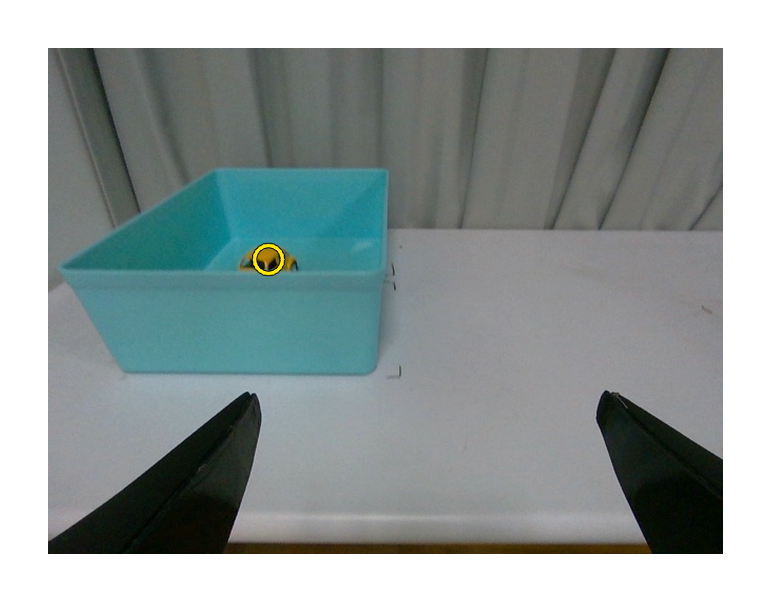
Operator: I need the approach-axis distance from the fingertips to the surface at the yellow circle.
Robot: ~0.382 metres.
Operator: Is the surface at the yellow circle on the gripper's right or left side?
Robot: Left.
